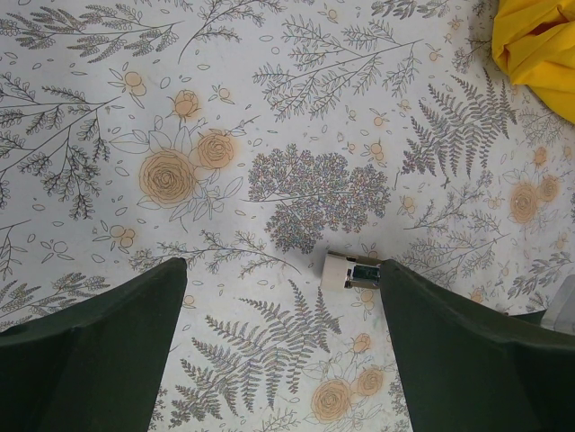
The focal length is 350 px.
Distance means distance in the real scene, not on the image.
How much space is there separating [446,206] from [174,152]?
25.6cm

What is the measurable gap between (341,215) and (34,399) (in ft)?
0.857

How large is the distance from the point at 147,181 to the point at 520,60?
1.104 ft

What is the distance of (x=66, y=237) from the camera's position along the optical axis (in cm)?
23.5

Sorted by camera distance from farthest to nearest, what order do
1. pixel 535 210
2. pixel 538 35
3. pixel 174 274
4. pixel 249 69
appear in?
pixel 535 210
pixel 538 35
pixel 249 69
pixel 174 274

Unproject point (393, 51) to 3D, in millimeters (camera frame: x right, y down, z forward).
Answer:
(93, -151, 312)

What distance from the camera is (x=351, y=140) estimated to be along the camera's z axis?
0.303 metres

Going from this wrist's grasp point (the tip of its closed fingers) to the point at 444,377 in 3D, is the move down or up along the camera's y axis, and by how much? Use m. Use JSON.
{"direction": "down", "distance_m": 0.022}

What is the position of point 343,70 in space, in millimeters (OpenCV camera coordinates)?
(46, -128, 296)

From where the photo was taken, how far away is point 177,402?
0.267 meters

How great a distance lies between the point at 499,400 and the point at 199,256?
22.7cm

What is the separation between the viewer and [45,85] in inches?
8.90

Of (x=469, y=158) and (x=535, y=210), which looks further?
(x=535, y=210)

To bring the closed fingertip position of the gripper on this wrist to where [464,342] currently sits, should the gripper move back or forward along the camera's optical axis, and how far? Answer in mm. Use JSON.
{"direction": "back", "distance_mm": 70}

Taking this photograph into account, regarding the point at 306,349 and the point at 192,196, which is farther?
the point at 306,349

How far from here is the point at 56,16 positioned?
22.6cm

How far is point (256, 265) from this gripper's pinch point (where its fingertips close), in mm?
135

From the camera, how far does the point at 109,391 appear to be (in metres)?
0.086

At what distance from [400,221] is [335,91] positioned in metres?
0.131

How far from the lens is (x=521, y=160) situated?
1.222 ft

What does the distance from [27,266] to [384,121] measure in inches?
11.68

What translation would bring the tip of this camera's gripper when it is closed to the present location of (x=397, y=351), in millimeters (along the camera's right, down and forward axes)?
(43, 29, -23)

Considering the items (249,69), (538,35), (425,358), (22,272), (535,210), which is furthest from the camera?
(535,210)

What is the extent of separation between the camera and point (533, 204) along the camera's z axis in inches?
15.07

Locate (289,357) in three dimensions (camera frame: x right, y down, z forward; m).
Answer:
(0.000, 0.116, 0.296)

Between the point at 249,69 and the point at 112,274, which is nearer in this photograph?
the point at 112,274

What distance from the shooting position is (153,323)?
0.114 meters
